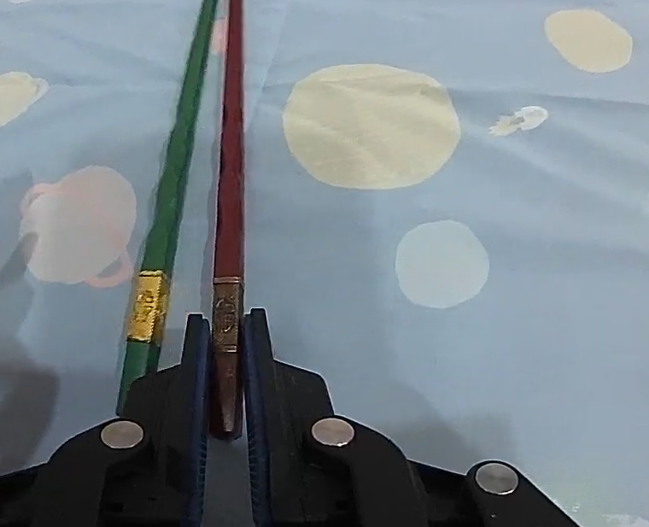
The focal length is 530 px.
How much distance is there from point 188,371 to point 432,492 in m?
0.050

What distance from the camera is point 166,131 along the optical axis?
0.529 feet

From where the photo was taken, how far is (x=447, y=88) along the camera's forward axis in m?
0.159

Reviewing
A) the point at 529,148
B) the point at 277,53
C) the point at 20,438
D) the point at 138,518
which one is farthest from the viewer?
the point at 277,53

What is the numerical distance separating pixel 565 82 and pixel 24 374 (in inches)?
7.46

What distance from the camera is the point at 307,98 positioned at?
16.2 cm

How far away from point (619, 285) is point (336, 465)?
9.4cm

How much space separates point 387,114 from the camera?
0.157 meters

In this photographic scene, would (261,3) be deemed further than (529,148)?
Yes

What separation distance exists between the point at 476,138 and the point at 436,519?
0.110 m

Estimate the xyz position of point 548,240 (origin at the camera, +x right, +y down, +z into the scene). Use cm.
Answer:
(6.1, -0.5, 13.5)

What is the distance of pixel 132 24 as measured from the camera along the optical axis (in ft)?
0.621

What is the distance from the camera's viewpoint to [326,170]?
0.492ft

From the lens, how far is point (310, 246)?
0.459 feet

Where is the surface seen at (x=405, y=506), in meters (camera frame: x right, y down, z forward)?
(0.012, 0.034, 0.068)

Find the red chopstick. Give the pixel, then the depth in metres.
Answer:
(232, 104), 0.161 metres

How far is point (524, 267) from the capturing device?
0.434ft

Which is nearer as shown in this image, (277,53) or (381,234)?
(381,234)

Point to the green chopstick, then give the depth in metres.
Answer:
(185,114), 0.161 metres
